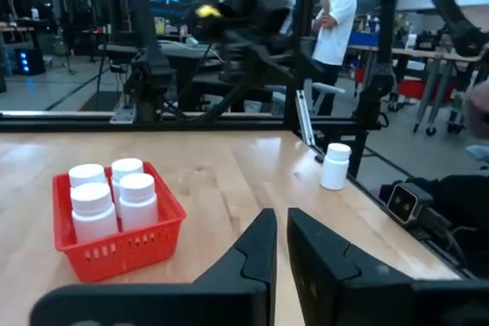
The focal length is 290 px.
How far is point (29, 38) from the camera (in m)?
3.831
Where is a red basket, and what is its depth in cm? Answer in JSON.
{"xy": [103, 258], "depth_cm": 26.8}
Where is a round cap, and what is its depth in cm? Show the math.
Pixel: (126, 167)
Edges: (112, 172), (141, 162)
Apparent span = sqrt((141 - 112)^2 + (172 - 162)^2) = 31 px
Actual span ≈ 3.4 cm
Distance from the camera = focal length * actual span / apparent span = 290 * 3.4 / 31 = 31.8 cm
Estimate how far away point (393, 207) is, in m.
0.423
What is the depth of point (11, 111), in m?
0.693
